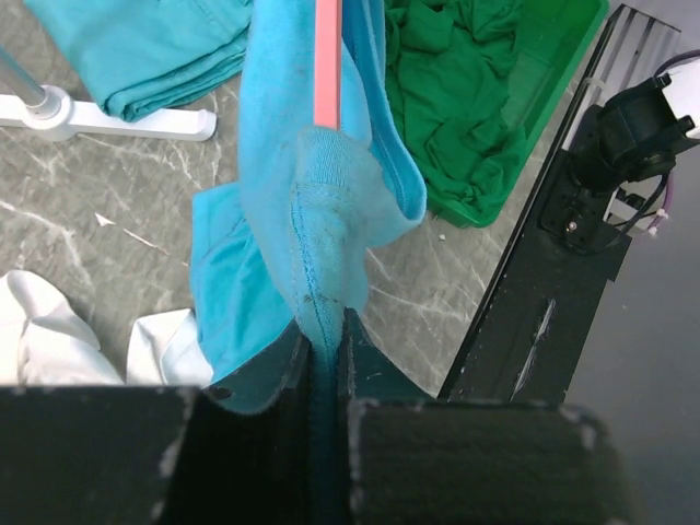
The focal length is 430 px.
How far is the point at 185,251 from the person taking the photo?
18.71 inches

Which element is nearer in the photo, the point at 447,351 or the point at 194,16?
the point at 447,351

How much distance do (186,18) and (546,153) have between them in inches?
18.86

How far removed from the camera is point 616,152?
1.423ft

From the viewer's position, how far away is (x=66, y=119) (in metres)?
0.474

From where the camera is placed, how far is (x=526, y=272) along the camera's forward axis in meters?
0.503

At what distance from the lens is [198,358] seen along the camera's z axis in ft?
1.426

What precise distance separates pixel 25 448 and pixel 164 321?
44.4cm

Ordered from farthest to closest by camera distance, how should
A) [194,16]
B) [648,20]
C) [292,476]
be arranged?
[648,20]
[194,16]
[292,476]

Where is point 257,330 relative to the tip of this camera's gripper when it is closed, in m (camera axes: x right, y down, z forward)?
(-0.083, 0.046, 0.267)

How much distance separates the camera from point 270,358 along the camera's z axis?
9.6 cm

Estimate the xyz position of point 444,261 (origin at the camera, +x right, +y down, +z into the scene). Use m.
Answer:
(0.112, -0.004, 0.500)

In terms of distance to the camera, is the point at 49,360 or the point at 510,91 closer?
the point at 49,360

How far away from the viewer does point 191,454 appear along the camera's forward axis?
3.3cm

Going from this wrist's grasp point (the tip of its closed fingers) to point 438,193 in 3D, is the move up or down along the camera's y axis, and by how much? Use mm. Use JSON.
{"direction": "up", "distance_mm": 94}

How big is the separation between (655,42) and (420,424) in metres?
0.797

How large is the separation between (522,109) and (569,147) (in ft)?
0.254

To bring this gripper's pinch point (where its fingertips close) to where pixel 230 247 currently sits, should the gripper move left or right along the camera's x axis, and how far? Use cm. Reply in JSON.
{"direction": "left", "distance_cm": 11.9}

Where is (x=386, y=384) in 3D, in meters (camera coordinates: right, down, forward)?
(0.007, 0.023, 0.083)

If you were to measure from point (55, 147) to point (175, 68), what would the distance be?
0.550ft

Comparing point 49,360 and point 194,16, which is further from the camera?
point 194,16

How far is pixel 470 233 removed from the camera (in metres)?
0.512

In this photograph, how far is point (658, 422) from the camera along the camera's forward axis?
47.5 centimetres

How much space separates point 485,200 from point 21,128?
53.2 cm

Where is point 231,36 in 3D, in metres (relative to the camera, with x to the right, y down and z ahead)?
(-0.141, -0.276, 0.512)

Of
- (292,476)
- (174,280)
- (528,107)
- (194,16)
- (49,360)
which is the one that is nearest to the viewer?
(292,476)

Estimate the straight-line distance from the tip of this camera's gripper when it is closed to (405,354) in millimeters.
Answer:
337
